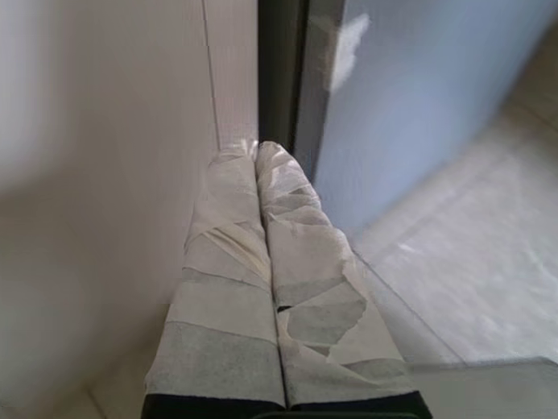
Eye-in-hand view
The camera sees the point at (x=393, y=112) at a depth of 79.3 centimetres.
The camera's distance to the point at (x=13, y=319) comes out to 64.4 centimetres.
In terms of distance to the camera, between the point at (x=485, y=333) and the point at (x=461, y=163) the larger belongs to the point at (x=461, y=163).
Out of the point at (x=121, y=296) and the point at (x=160, y=14), the one further from the camera is the point at (x=121, y=296).
The point at (x=411, y=92) sits 78.5 centimetres from the camera.
